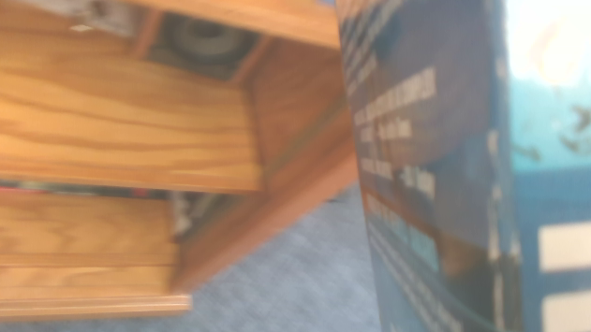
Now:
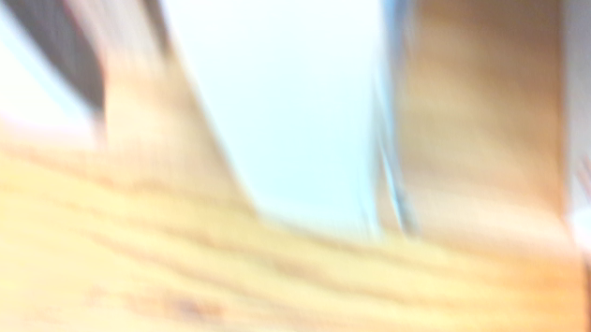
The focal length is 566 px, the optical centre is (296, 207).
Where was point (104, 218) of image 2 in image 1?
out of view
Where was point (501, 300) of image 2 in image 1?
[185, 142]
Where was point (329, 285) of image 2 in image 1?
[30, 137]
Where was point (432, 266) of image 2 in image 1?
[123, 119]
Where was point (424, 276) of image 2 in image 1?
[117, 127]
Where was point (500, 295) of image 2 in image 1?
[184, 139]
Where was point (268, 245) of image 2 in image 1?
out of view
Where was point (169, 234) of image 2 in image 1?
out of view
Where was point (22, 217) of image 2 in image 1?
out of view
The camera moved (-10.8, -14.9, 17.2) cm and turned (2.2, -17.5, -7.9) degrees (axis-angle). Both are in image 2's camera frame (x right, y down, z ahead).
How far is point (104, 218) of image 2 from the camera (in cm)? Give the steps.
Match in image 1: out of view, so can't triangulate
Estimated depth ≈ 48.2 cm
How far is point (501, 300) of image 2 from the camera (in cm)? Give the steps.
Match in image 1: (185, 142)
Lens distortion: small
Corrected for the turn = (185, 142) rotated by (-2.2, 17.5, 7.9) degrees = (367, 162)
Shift in y = 162 - 300 = -138 px
Pixels from centre = 162 - 207 = -45 px
Depth = (focal length * move down - pixels from centre * move ahead) / shift = (566 * (-14.9) - (-45) * 17.2) / (-138) = (-8433.4 - (-774)) / (-138) = -7659.4 / (-138) = 55.5 cm
